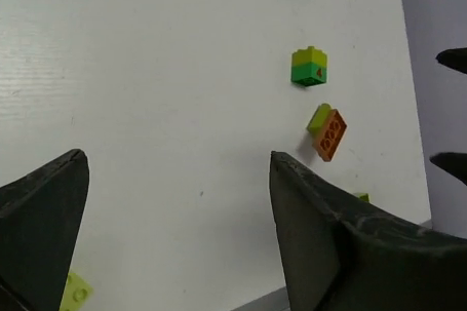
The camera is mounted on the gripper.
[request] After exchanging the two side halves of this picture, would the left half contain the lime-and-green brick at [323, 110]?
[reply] Yes
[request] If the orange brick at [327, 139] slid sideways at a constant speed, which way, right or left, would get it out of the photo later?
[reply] Left
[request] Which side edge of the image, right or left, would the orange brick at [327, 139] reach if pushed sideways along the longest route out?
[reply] Left
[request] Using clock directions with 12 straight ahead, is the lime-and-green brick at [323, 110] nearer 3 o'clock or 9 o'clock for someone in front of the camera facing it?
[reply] 9 o'clock
